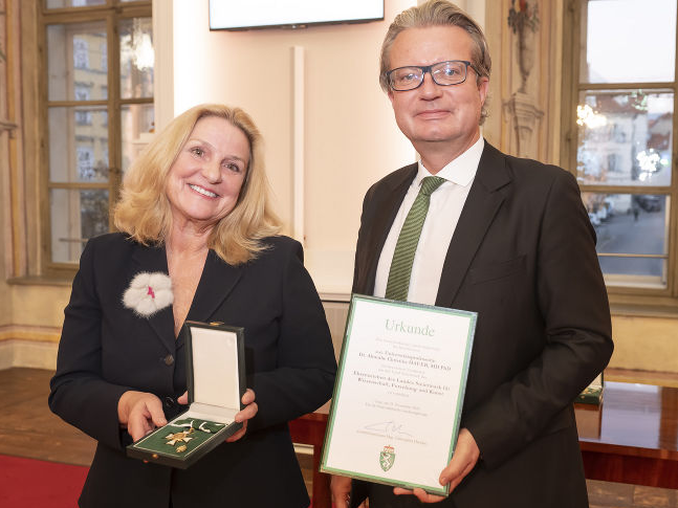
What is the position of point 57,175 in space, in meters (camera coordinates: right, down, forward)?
(-2.67, -0.74, 6.75)

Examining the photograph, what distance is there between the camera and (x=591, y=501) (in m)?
3.47

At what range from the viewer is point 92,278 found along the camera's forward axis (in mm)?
1522

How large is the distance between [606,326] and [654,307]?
4.12 meters

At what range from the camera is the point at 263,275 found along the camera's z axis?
1501 mm

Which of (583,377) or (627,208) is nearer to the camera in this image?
(583,377)

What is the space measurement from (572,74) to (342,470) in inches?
187

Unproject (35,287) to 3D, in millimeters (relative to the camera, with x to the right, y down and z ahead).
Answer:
(-2754, 307, 6461)

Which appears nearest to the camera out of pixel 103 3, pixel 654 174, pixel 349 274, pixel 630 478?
pixel 630 478

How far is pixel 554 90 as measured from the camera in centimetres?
523

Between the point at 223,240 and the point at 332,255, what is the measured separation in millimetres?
2686

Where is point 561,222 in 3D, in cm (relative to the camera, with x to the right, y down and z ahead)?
(40, -6, 120)

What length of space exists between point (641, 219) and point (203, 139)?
4.49 metres

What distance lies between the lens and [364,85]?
4103mm

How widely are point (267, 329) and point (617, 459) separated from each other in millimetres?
1094

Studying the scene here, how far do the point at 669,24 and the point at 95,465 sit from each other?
200 inches

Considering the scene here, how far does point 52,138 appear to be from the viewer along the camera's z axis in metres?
6.72

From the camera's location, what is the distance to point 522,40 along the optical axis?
194 inches

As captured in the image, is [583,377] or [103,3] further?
[103,3]

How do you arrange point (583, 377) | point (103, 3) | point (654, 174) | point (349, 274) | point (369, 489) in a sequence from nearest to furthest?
1. point (583, 377)
2. point (369, 489)
3. point (349, 274)
4. point (654, 174)
5. point (103, 3)

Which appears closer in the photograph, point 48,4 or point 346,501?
point 346,501

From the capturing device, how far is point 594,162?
5281 millimetres

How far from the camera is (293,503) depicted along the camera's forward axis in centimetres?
148
